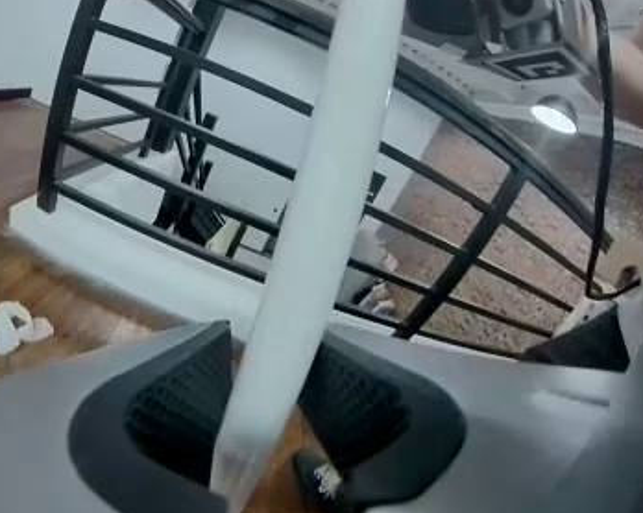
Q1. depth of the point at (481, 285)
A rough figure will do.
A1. Somewhere near 428 centimetres.

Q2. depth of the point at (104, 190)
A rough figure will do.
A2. Somewhere near 95 centimetres.

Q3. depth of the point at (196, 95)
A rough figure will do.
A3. Somewhere near 184 centimetres.

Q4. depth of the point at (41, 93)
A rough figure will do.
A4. Somewhere near 132 centimetres.

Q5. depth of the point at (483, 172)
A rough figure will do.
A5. Somewhere near 478 centimetres.

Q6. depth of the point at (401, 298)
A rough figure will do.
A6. Somewhere near 578 centimetres.

